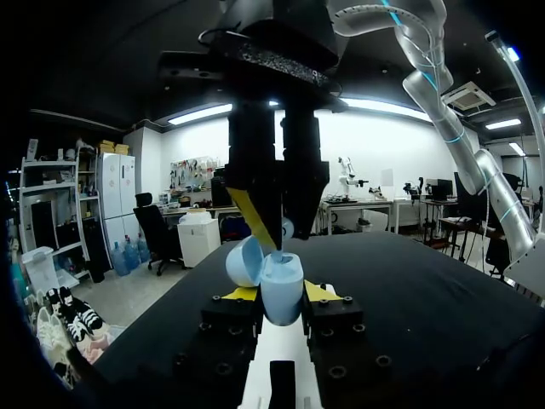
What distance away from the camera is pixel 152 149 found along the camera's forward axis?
2.839m

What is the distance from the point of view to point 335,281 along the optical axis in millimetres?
336

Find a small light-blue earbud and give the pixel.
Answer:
(287, 228)

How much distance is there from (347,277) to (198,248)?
2122 millimetres

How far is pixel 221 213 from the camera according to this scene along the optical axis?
288.0cm

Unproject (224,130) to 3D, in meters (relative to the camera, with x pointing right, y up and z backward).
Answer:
(-1.158, 1.600, -3.032)

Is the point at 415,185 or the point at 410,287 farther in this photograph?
the point at 415,185

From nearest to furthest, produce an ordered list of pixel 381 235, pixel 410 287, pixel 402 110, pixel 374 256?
pixel 410 287, pixel 374 256, pixel 381 235, pixel 402 110

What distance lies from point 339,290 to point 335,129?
10.632 ft

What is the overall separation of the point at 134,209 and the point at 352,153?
351.2 cm

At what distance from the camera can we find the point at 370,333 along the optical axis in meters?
0.178

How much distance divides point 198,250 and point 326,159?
2.490m

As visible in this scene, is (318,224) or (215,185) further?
(318,224)

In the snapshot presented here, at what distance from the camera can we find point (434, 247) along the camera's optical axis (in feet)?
6.723

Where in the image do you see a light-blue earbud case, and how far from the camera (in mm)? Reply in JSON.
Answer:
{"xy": [281, 289], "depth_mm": 91}

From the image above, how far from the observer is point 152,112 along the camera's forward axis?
99.55 inches

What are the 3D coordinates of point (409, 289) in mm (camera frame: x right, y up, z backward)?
(231, -139, -255)

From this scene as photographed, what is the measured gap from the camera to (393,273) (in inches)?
12.79

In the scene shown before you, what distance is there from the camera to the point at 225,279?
372 millimetres
